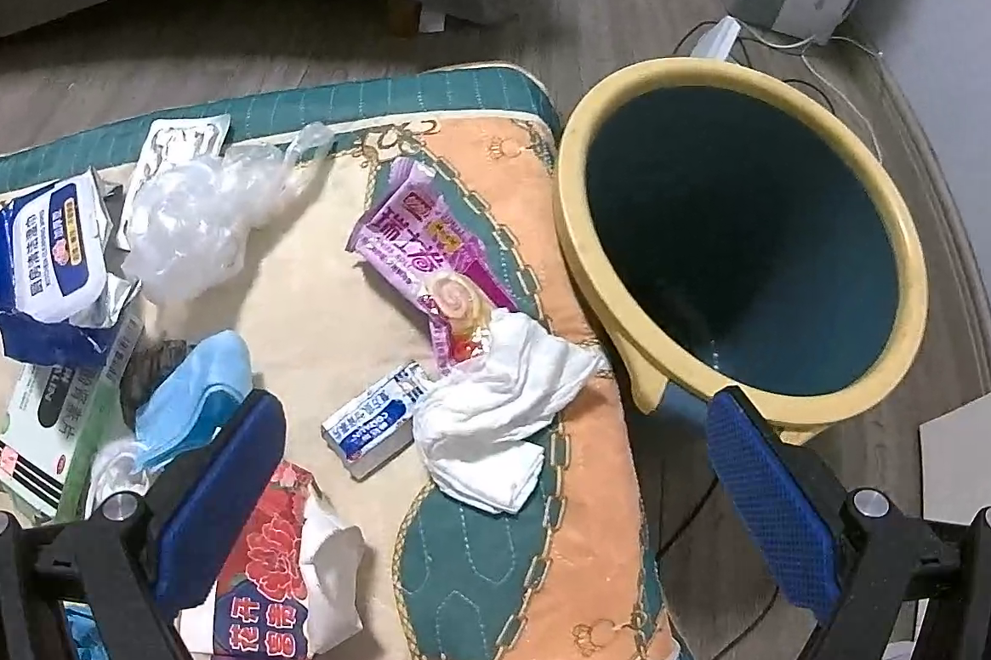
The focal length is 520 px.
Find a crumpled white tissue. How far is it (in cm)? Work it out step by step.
Location: (503, 403)
Edge pixels: (445, 494), (545, 330)
Span in pixels = √((545 - 445)² + (494 - 330)²) = 192 px
Actual span ≈ 8.4 cm
Distance from the camera = focal length · actual span / span in pixels = 520 · 8.4 / 192 = 22.8 cm
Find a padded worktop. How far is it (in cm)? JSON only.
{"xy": [588, 556], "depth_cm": 20.0}
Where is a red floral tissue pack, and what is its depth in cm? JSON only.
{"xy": [273, 582], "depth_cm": 16.2}
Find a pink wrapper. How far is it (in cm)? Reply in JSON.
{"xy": [426, 254], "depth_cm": 25.4}
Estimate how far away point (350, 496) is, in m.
0.214
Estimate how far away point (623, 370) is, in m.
0.259
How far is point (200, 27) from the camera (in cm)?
73.5
